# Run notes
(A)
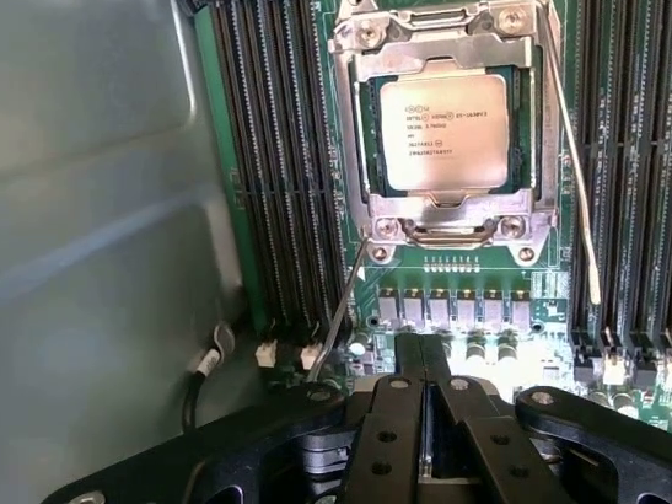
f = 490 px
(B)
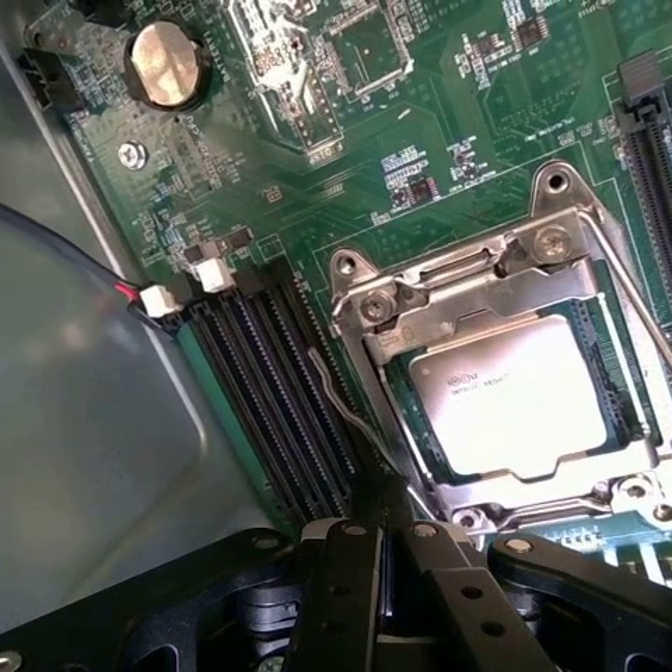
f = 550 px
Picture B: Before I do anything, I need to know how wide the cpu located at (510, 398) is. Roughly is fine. Roughly 43 millimeters.
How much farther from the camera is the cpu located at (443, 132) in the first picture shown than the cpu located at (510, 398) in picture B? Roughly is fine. 22 millimeters.
